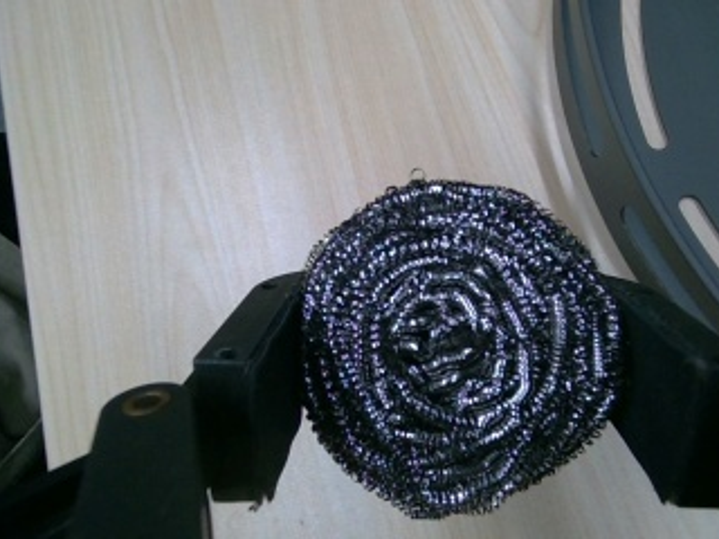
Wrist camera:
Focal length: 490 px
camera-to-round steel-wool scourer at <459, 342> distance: 6.8 cm
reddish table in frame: false
